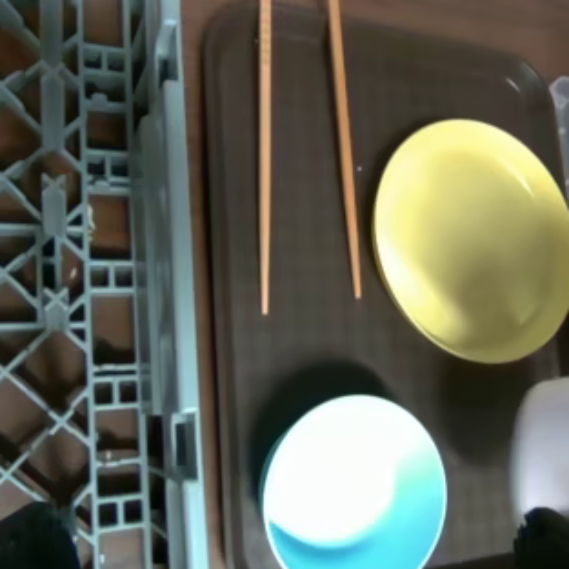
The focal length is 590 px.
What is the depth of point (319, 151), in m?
0.41
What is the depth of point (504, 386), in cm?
45.0
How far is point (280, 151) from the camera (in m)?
0.40
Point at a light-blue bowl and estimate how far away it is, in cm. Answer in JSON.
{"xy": [353, 491], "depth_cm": 39.0}
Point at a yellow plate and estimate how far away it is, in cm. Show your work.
Pixel: (471, 226)
Endpoints: (474, 122), (474, 360)
Size in pixels = 360 - 122 = 238 px
Real size: about 18.2 cm
Depth = focal length * real size / size in pixels = 590 * 18.2 / 238 = 45.1 cm
